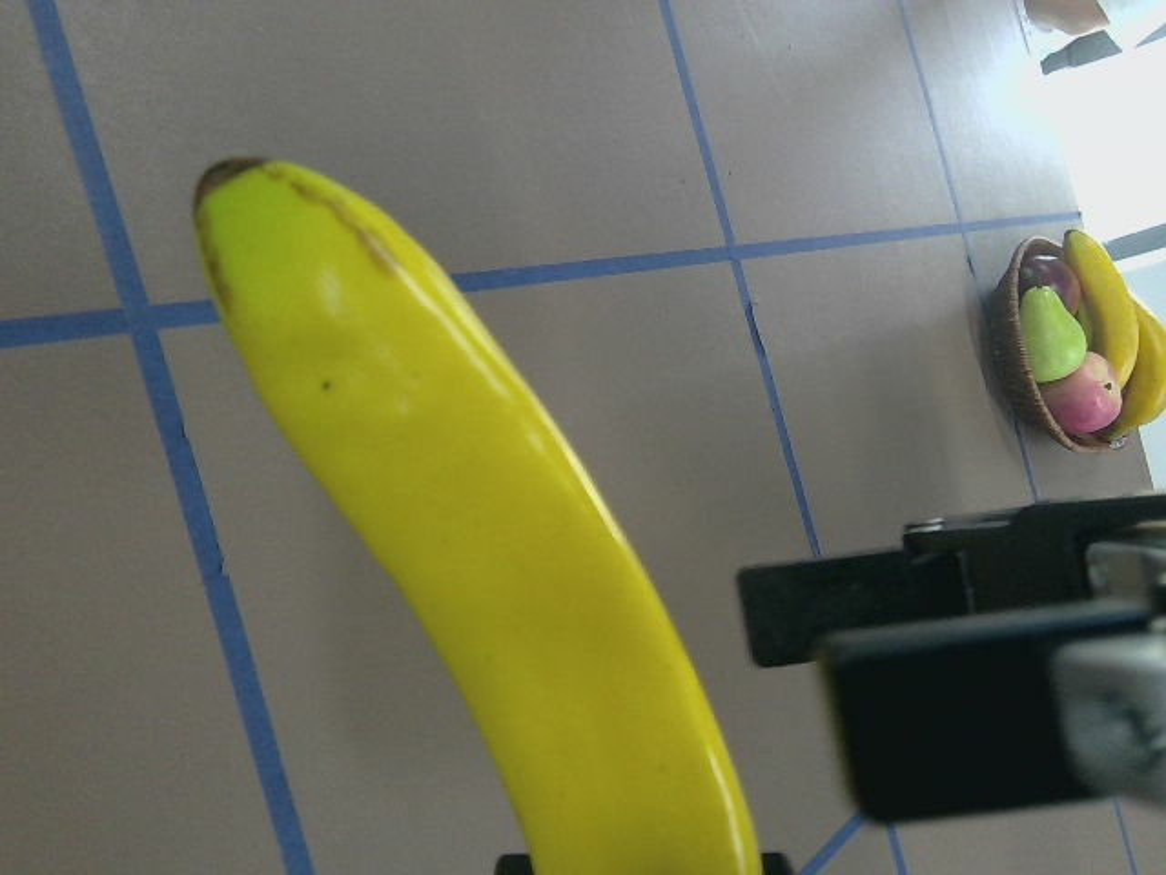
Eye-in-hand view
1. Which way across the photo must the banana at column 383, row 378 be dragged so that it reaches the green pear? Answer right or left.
Right.
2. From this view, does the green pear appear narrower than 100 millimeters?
Yep.
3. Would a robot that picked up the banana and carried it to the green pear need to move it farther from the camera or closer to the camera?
Farther.
